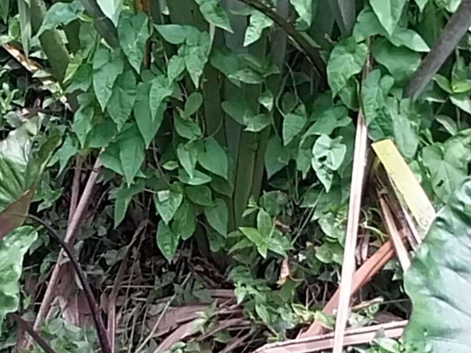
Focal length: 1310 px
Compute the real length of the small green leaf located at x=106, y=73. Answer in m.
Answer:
My estimate is 0.10 m.
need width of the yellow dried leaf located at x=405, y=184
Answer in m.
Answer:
About 0.04 m across.
